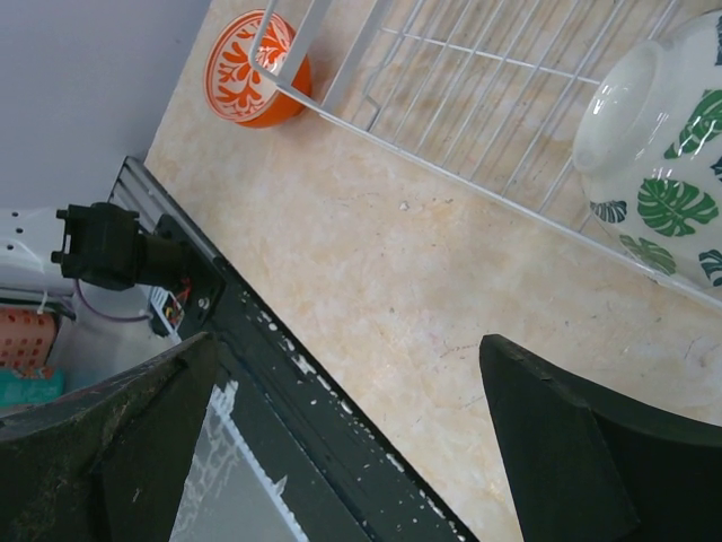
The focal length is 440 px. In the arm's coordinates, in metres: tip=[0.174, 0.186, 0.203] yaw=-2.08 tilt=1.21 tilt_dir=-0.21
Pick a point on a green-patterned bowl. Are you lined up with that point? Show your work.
Green-patterned bowl: pixel (648, 146)
Where the gripper would land if lowered straight down: (528, 356)
Gap right in the picture ≈ 0.089 m
Gap up in the picture ≈ 0.067 m
Picture right, in the arm's axes = (cos(yaw), sin(yaw)) = (cos(-2.08), sin(-2.08)) = (-0.487, -0.873)
Picture up, in the arm's axes = (-sin(yaw), cos(yaw)) = (0.873, -0.487)
Move = gap right × picture right + gap up × picture up = 0.089 × (-0.487, -0.873) + 0.067 × (0.873, -0.487) = (0.015, -0.110) m
New position = tip + move = (0.174, 0.186) + (0.015, -0.110) = (0.189, 0.076) m
Distance to move = √(0.015² + (-0.110)²) = 0.111 m
Lined up (within 0.02 m)? 0.111 ≥ 0.02, so no
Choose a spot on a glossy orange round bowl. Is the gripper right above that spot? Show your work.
Glossy orange round bowl: pixel (241, 96)
Where the gripper would land if lowered straight down: (528, 356)
Gap right in the picture ≈ -0.275 m
Gap up in the picture ≈ 0.291 m
Picture right, in the arm's axes = (cos(yaw), sin(yaw)) = (cos(-2.08), sin(-2.08)) = (-0.487, -0.873)
Picture up, in the arm's axes = (-sin(yaw), cos(yaw)) = (0.873, -0.487)
Move = gap right × picture right + gap up × picture up = -0.275 × (-0.487, -0.873) + 0.291 × (0.873, -0.487) = (0.388, 0.098) m
New position = tip + move = (0.174, 0.186) + (0.388, 0.098) = (0.562, 0.284) m
Distance to move = √(0.388² + 0.098²) = 0.400 m
Lined up (within 0.02 m)? 0.400 ≥ 0.02, so no
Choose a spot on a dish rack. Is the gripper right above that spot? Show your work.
Dish rack: pixel (475, 89)
Where the gripper would land if lowered straight down: (528, 356)
Gap right in the picture ≈ -0.023 m
Gap up in the picture ≈ 0.214 m
Picture right, in the arm's axes = (cos(yaw), sin(yaw)) = (cos(-2.08), sin(-2.08)) = (-0.487, -0.873)
Picture up, in the arm's axes = (-sin(yaw), cos(yaw)) = (0.873, -0.487)
Move = gap right × picture right + gap up × picture up = -0.023 × (-0.487, -0.873) + 0.214 × (0.873, -0.487) = (0.198, -0.084) m
New position = tip + move = (0.174, 0.186) + (0.198, -0.084) = (0.372, 0.102) m
Distance to move = √(0.198² + (-0.084)²) = 0.215 m
Lined up (within 0.02 m)? 0.215 ≥ 0.02, so no
